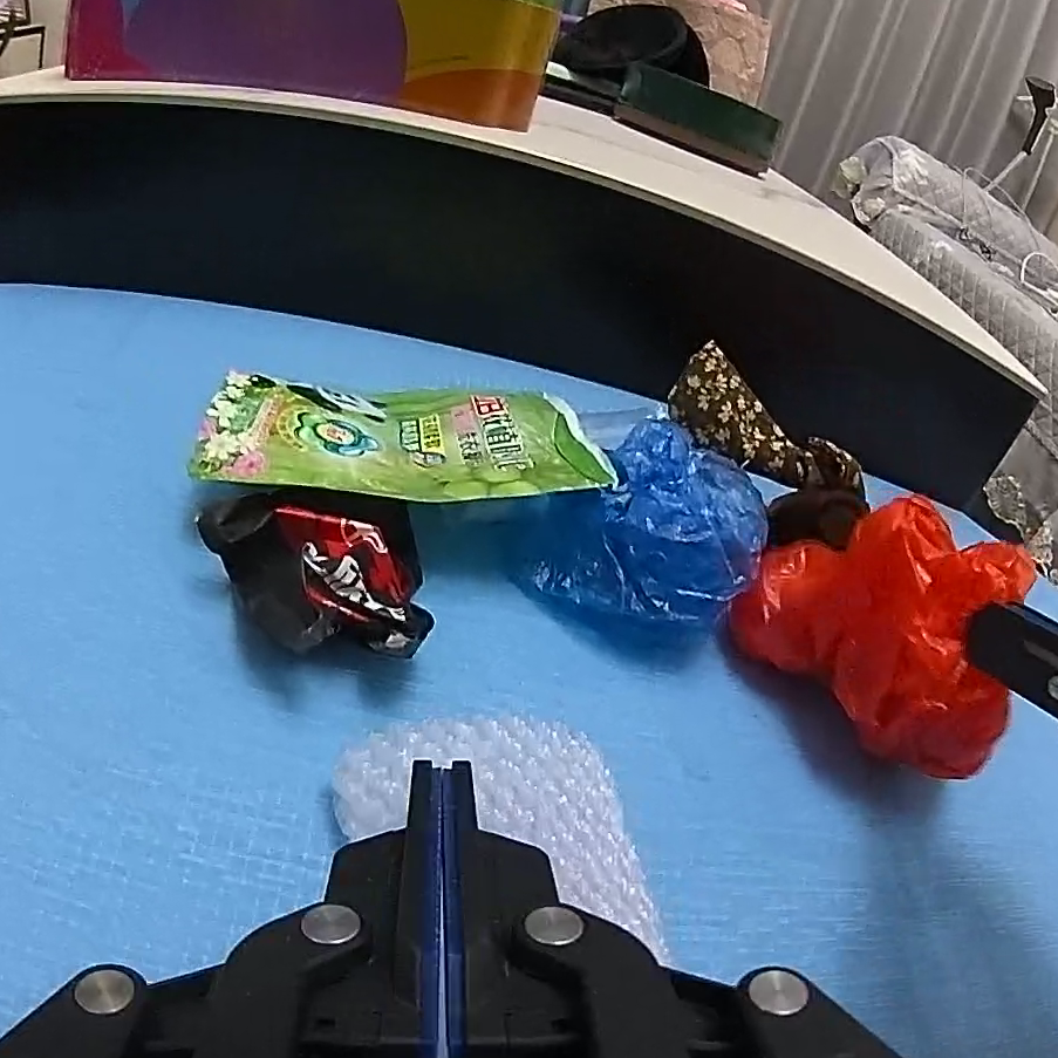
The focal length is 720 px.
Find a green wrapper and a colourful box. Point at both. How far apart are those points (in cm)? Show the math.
Green wrapper: at (439, 442), depth ≈ 23.3 cm
Colourful box: at (355, 25), depth ≈ 23.7 cm
Offset in the image plane ≈ 20.1 cm
Depth offset = 23.7 − 23.3 = 0.4 cm
Straight-line distance = √(offset in the image plane² + depth offset²) = √(20.1² + 0.4²) = 20.1 cm
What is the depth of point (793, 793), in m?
0.184
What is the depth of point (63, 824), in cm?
13.6
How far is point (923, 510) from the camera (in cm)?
17.1
